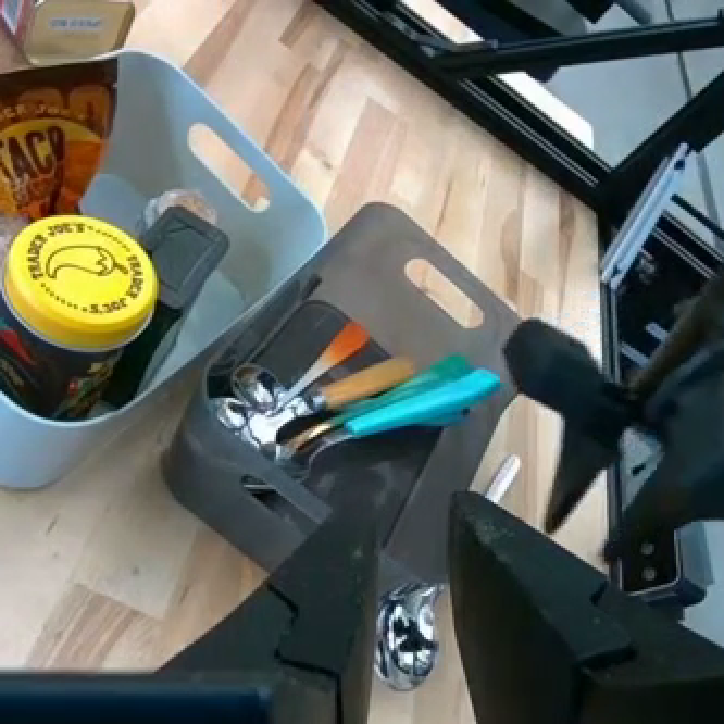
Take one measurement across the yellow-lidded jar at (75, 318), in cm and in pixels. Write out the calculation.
True size ≈ 4.3 cm
Endpoints: (0, 296), (134, 336)
Size in the image = √((134 − 0)² + (336 − 296)²) = 140 px
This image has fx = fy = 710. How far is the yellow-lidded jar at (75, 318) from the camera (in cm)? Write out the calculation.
Distance from the camera = focal length × true size ÷ size in the image = 710 × 4.3 ÷ 140 = 21.8 cm
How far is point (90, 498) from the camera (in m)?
0.305
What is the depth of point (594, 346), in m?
0.602
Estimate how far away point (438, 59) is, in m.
0.654
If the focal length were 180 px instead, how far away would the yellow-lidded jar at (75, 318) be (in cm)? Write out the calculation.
Distance from the camera = focal length × true size ÷ size in the image = 180 × 4.3 ÷ 140 = 5.5 cm
